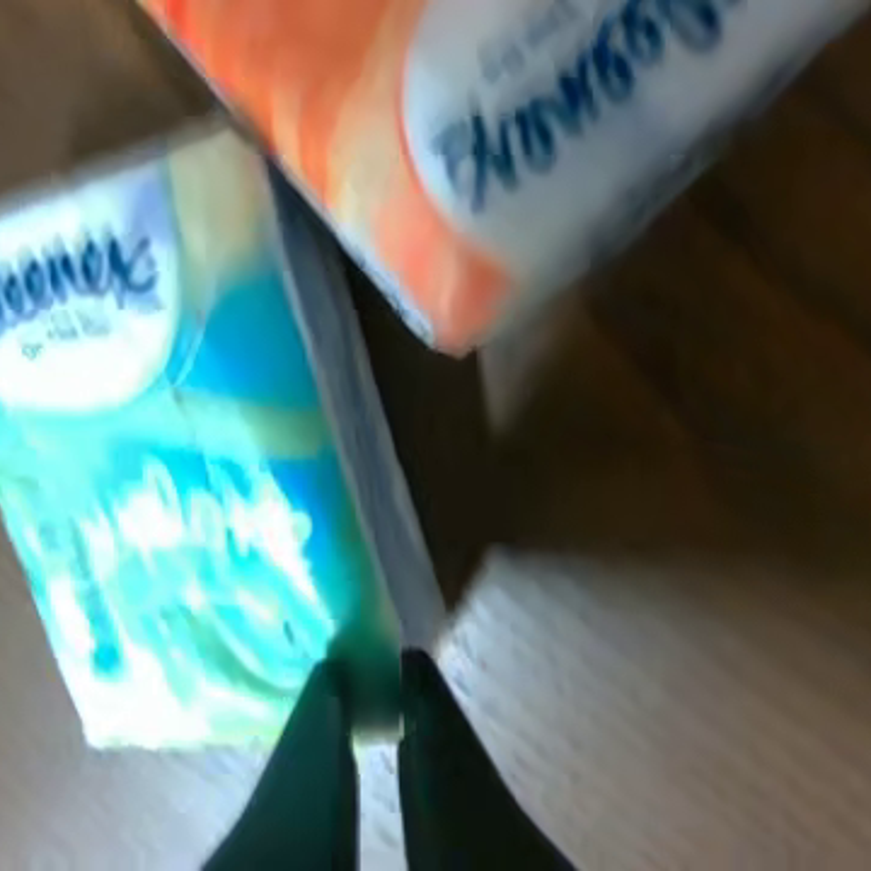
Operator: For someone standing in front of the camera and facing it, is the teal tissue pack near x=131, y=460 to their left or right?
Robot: right
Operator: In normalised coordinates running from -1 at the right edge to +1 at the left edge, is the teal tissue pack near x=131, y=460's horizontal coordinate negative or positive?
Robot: positive
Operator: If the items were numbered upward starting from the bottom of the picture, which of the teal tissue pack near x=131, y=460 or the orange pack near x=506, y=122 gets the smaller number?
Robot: the teal tissue pack
